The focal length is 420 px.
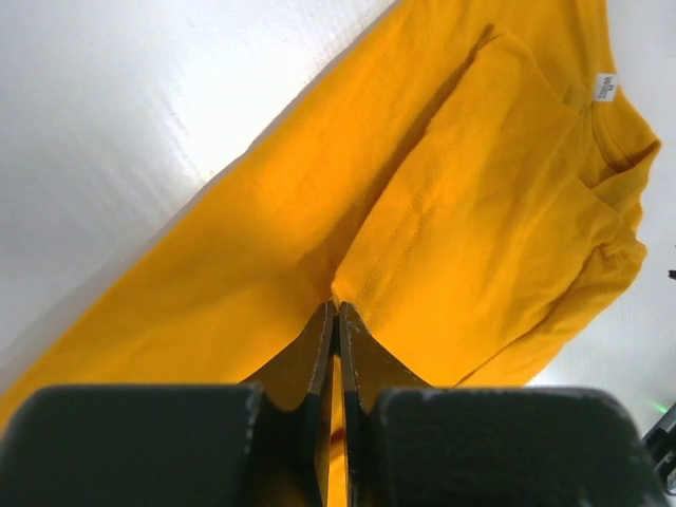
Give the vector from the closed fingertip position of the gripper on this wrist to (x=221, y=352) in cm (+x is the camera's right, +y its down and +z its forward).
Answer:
(-4.4, 1.8, 0.8)

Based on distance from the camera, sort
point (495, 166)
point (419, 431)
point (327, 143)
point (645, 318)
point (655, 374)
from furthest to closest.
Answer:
1. point (655, 374)
2. point (645, 318)
3. point (495, 166)
4. point (327, 143)
5. point (419, 431)

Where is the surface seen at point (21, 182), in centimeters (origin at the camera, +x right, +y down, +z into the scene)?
(-9.3, -2.3, 12.0)

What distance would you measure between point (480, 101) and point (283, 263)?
0.11 metres

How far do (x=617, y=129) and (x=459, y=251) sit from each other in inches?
5.33

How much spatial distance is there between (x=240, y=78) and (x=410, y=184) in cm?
7.8

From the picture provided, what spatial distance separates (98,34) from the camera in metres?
0.12

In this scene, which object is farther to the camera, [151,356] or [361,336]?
[151,356]

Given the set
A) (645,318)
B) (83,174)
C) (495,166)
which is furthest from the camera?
(645,318)

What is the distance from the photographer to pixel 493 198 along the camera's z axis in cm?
20.3

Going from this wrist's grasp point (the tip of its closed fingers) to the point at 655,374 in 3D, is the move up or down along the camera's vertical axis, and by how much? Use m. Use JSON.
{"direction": "down", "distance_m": 0.097}

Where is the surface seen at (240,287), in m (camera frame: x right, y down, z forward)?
(-0.038, 0.010, 0.157)

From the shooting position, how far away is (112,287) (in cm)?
13.8

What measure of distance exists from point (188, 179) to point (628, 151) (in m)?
0.26

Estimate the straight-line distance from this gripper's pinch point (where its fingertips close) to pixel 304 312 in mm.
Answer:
26

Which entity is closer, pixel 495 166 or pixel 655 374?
pixel 495 166

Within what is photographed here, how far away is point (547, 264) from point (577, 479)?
0.23 meters

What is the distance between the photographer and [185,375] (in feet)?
0.50

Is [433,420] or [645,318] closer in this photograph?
[433,420]

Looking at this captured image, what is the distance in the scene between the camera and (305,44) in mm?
146

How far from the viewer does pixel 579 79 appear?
0.21m

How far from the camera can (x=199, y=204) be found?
14.3 cm

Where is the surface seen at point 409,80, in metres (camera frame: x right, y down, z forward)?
(0.028, -0.073, 0.168)

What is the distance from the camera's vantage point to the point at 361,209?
0.576 ft

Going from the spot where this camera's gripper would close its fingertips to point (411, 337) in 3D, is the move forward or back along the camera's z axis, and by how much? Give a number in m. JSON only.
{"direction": "forward", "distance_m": 0.049}

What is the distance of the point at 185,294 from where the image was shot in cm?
14.7

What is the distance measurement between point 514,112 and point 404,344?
4.81 inches
